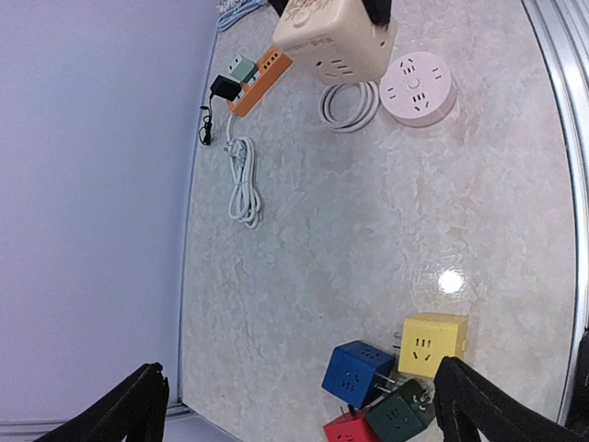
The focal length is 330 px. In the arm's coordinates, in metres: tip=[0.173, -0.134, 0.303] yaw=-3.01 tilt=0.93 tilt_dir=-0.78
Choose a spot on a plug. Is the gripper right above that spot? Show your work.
Plug: at (359, 368)
Where the gripper would land: (468, 311)
Offset right in the picture ~ -0.111 m
Offset up in the picture ~ -0.056 m
Picture right, in the arm's axes = (cos(yaw), sin(yaw)) = (cos(-3.01), sin(-3.01)) = (-0.991, -0.131)
Picture up, in the arm's axes = (-sin(yaw), cos(yaw)) = (0.131, -0.991)
Move = offset right * picture right + offset up * picture up = -0.111 * (-0.991, -0.131) + (-0.056) * (0.131, -0.991) = (0.103, 0.070) m
Target = tip + move = (0.173, -0.134) + (0.103, 0.070) = (0.276, -0.064) m
Length of the move = sqrt(0.103**2 + 0.070**2) = 0.125 m
Lined up (within 0.02 m)? 0.125 >= 0.02, so no
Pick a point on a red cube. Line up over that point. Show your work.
Red cube: at (351, 427)
Where the gripper would land: (468, 311)
Offset right in the picture ~ -0.123 m
Offset up in the picture ~ -0.132 m
Picture right, in the arm's axes = (cos(yaw), sin(yaw)) = (cos(-3.01), sin(-3.01)) = (-0.991, -0.131)
Picture up, in the arm's axes = (-sin(yaw), cos(yaw)) = (0.131, -0.991)
Move = offset right * picture right + offset up * picture up = -0.123 * (-0.991, -0.131) + (-0.132) * (0.131, -0.991) = (0.105, 0.147) m
Target = tip + move = (0.173, -0.134) + (0.105, 0.147) = (0.278, 0.013) m
Length of the move = sqrt(0.105**2 + 0.147**2) = 0.181 m
Lined up already (within 0.02 m)? 0.181 >= 0.02, so no
